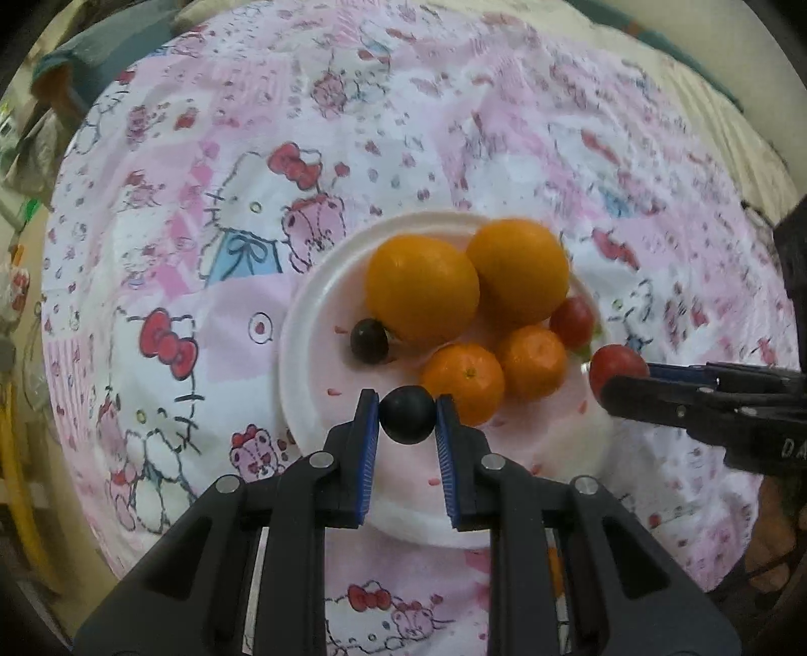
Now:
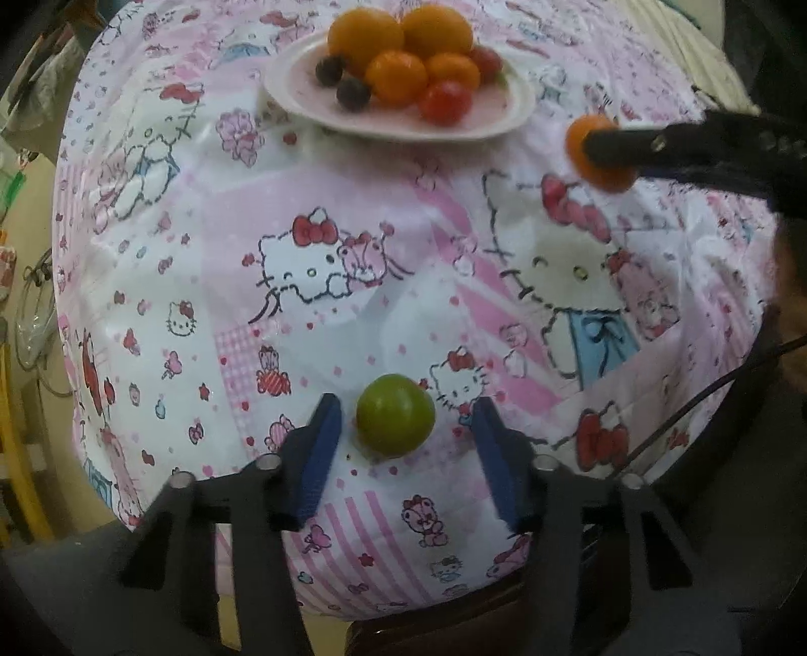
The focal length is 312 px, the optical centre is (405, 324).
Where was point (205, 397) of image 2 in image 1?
out of view
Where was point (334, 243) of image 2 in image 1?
[388, 608]
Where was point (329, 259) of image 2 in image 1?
[385, 625]
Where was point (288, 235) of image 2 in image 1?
[344, 599]
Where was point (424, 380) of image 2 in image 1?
out of view
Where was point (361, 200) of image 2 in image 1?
[413, 571]
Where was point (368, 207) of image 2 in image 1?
[420, 578]
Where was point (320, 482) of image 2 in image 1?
on the gripper
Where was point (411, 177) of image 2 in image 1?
hidden
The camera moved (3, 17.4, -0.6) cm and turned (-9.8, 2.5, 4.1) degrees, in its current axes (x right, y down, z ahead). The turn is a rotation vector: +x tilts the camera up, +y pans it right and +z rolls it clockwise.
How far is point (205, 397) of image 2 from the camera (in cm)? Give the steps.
Same point in image 1: out of view, so can't triangulate
Estimated depth: about 11.3 cm
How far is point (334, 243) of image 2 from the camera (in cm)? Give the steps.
Same point in image 1: (388, 608)
Lens distortion: too large to triangulate
Estimated depth: about 14.6 cm
